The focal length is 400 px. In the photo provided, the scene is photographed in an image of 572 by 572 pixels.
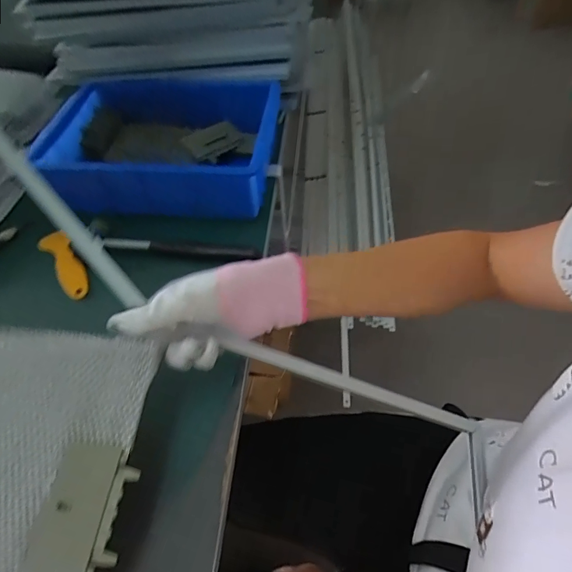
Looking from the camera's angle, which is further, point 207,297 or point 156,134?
point 156,134

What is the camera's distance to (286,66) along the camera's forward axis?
56.0 centimetres

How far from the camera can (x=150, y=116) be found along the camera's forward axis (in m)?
0.622

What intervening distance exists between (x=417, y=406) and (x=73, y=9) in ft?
2.114

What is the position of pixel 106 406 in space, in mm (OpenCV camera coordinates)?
(-144, 97, 320)

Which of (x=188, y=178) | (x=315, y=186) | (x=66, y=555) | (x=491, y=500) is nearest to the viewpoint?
(x=66, y=555)

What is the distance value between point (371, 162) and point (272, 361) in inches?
24.73

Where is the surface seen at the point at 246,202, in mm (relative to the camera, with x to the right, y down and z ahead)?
(-49, -104, 494)

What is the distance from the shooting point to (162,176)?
0.472 metres

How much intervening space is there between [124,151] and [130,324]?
373 millimetres

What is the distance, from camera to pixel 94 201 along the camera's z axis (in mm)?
539

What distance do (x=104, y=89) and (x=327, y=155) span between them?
1.458 feet

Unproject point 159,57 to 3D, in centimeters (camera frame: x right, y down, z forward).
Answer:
(-17.9, -32.5, 56.5)

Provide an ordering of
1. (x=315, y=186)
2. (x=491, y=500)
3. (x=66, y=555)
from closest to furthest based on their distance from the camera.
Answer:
(x=66, y=555) → (x=491, y=500) → (x=315, y=186)

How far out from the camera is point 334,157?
33.95 inches

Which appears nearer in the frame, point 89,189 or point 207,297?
point 207,297

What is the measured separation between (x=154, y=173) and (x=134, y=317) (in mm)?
233

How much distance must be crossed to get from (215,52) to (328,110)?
0.512 metres

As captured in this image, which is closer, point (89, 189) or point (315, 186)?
point (89, 189)

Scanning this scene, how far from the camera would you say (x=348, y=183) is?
0.832 metres

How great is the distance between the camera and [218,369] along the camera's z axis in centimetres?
43.5

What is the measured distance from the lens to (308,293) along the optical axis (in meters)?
0.336

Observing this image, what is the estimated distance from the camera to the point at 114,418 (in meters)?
0.314
